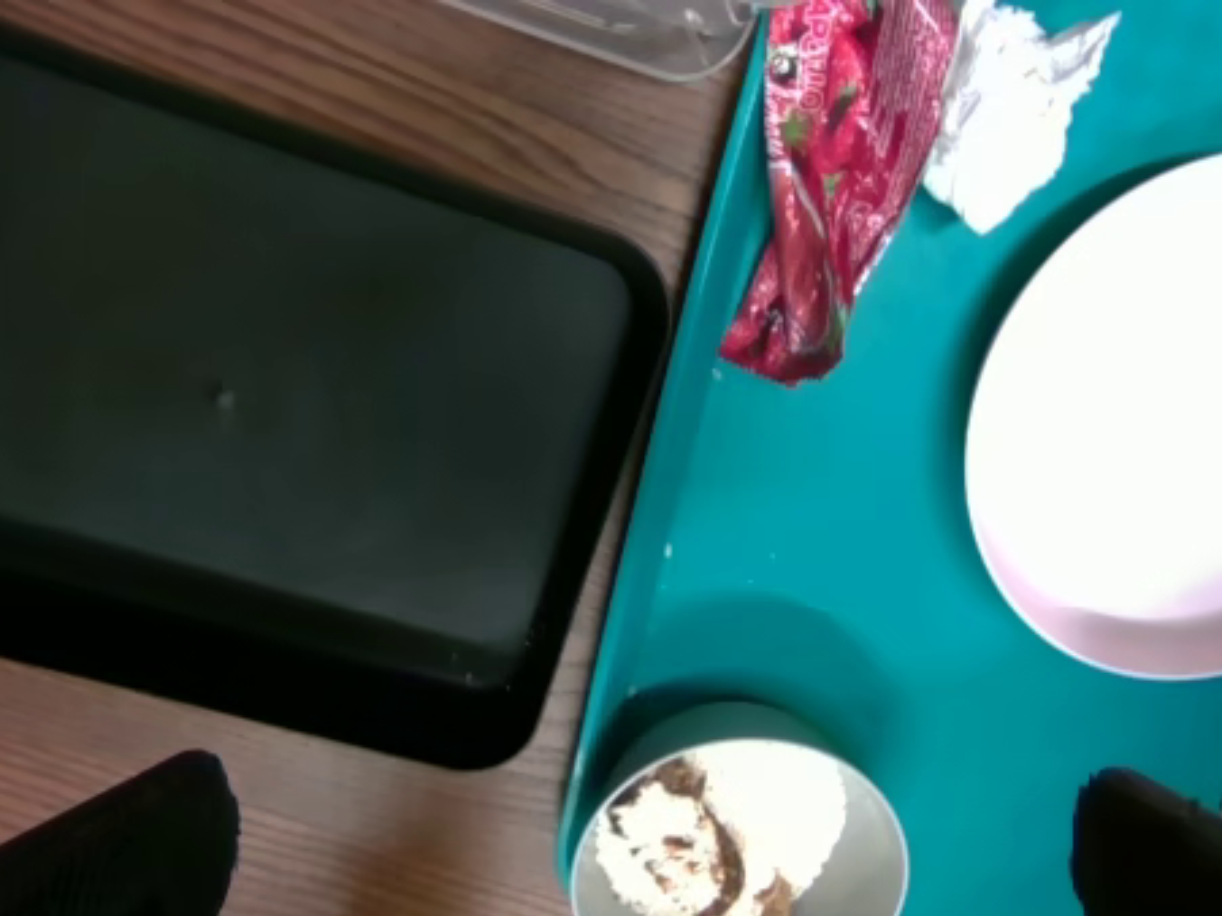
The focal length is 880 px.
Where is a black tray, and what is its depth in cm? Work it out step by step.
Location: (231, 375)
Edges: (104, 678), (245, 113)
Size in pixels = √((245 - 104)² + (678 - 113)²) = 582 px
Real size ≈ 19.3 cm
Distance from the camera = focal length · real size / size in pixels = 880 · 19.3 / 582 = 29.2 cm
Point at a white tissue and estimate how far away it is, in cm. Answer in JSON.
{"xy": [1020, 77], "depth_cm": 25.1}
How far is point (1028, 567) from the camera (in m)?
0.321
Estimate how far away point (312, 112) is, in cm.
27.5
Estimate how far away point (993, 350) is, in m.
0.289
